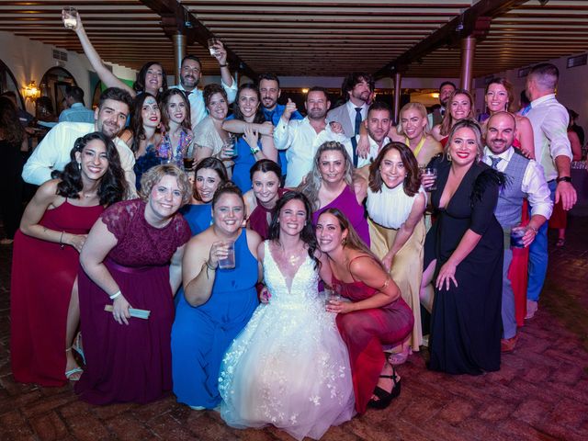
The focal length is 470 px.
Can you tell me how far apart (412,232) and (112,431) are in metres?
2.07

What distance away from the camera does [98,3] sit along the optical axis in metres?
6.98

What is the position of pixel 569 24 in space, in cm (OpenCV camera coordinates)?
(480, -342, 823)

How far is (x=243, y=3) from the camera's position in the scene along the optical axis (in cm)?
700

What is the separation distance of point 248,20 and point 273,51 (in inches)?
131

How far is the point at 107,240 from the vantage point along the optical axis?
2.41 meters

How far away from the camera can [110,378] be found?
2.63 metres

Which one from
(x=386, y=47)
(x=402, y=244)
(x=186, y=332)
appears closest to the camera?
(x=186, y=332)

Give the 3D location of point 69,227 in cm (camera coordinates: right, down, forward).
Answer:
(-129, 4, 271)

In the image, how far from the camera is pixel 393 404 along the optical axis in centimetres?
261

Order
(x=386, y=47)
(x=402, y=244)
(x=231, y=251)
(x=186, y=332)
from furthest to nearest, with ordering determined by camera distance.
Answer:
(x=386, y=47) → (x=402, y=244) → (x=186, y=332) → (x=231, y=251)

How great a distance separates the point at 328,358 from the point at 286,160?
2.08m

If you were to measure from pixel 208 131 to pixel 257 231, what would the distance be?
3.49 ft

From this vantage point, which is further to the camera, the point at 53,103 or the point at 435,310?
the point at 53,103

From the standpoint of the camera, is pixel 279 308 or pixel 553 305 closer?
pixel 279 308

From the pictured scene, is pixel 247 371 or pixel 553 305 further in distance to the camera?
pixel 553 305

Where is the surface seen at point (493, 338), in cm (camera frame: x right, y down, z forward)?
(127, 75, 300)

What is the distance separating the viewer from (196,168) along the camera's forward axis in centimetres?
319

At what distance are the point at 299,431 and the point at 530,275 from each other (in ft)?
8.58

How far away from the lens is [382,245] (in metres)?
3.27

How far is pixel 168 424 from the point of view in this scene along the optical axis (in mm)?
2432

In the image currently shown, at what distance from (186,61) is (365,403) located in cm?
322

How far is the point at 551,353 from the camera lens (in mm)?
3266
